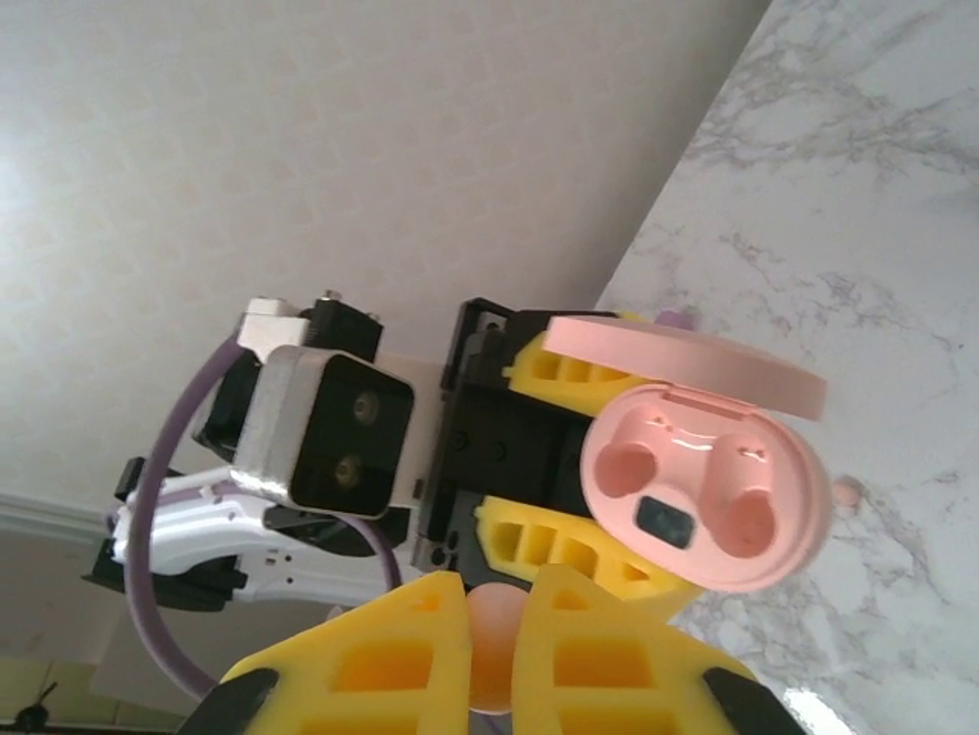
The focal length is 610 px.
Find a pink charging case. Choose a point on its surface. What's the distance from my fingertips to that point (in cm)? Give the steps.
Where the fingertips would meet: pixel (492, 601), depth ≈ 9.3 cm
Pink charging case: pixel (695, 478), depth ≈ 13.3 cm
Forward = object depth - fingertip depth = 13.3 - 9.3 = 4.0 cm
Right of the fingertips ≈ 4.5 cm
Down from the fingertips ≈ -1.2 cm
Distance = √(forward² + right² + down²) = √(4.0² + 4.5² + (-1.2)²) = 6.1 cm
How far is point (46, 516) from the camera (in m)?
0.720
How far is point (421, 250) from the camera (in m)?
0.752
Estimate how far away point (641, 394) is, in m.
0.148
